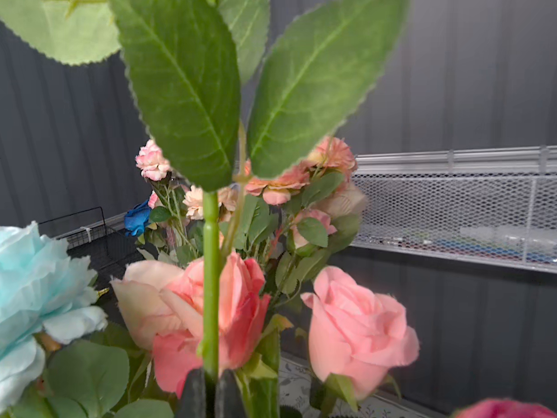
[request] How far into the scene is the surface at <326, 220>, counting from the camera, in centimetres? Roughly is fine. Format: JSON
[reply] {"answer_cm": 38}
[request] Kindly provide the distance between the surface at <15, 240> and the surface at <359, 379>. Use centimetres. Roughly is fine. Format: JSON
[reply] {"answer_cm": 17}
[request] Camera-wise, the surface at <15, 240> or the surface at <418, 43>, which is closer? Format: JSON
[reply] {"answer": "surface at <15, 240>"}
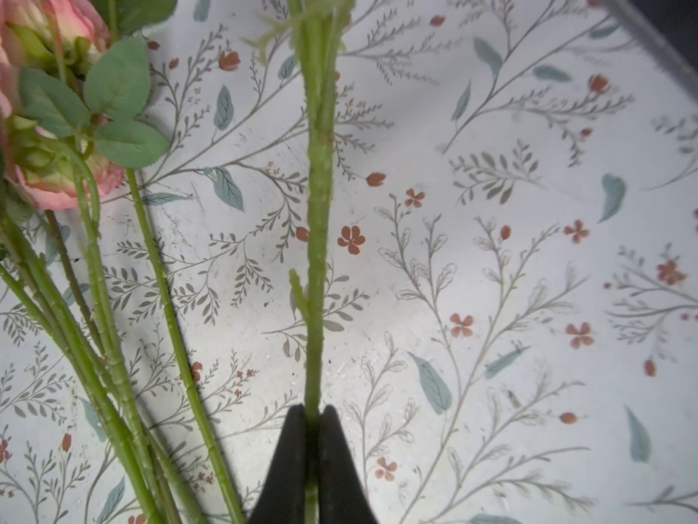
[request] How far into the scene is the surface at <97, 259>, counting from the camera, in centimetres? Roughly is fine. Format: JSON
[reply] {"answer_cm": 15}
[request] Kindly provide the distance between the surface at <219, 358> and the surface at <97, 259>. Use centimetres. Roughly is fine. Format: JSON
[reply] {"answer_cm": 9}
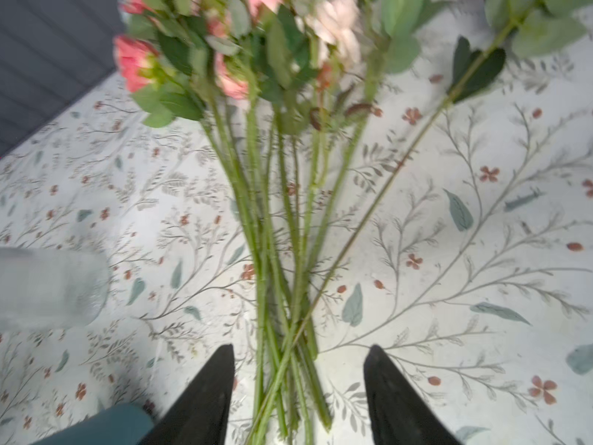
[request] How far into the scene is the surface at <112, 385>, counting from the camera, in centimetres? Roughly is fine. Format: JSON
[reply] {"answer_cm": 28}
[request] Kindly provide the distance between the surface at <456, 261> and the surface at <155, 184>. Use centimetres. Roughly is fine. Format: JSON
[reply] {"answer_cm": 34}
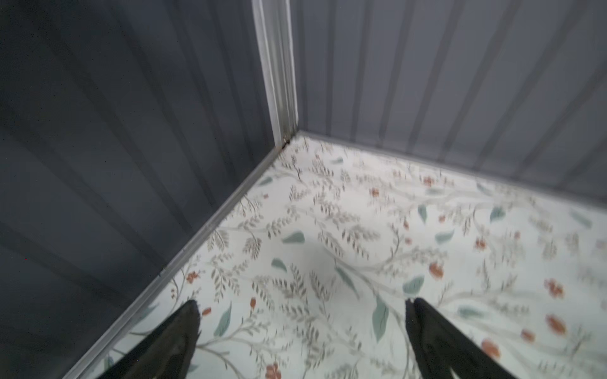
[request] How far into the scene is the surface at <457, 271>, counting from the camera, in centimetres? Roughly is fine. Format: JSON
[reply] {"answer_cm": 25}
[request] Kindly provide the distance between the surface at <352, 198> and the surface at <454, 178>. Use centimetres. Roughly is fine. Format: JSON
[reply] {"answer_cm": 17}
